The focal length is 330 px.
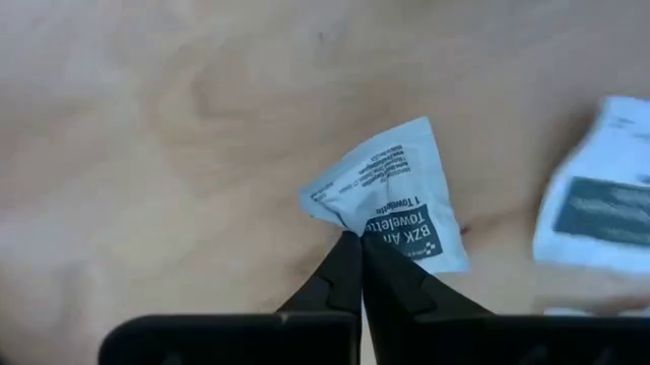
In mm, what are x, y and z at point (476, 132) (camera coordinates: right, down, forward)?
(50, -18, 111)

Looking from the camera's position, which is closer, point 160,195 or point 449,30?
point 449,30

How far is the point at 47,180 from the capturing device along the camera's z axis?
0.429ft

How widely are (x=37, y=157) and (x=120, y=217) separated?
0.039m

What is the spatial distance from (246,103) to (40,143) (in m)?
0.085

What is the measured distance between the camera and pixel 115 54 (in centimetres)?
11.5

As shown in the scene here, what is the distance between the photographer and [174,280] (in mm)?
138

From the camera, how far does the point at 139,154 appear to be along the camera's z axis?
0.125 metres

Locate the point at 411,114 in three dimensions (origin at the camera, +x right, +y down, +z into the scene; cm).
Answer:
(2.8, -2.5, 11.1)

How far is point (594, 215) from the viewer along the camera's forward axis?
112 mm

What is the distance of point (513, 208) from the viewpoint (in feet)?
0.380

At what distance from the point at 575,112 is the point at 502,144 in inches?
0.95

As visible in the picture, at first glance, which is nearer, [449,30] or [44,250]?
[449,30]

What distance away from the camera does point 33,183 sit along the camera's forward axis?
0.432 feet

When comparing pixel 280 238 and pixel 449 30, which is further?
pixel 280 238

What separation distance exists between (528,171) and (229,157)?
106 millimetres

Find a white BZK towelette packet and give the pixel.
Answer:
[391, 198]

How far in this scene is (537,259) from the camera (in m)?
0.119
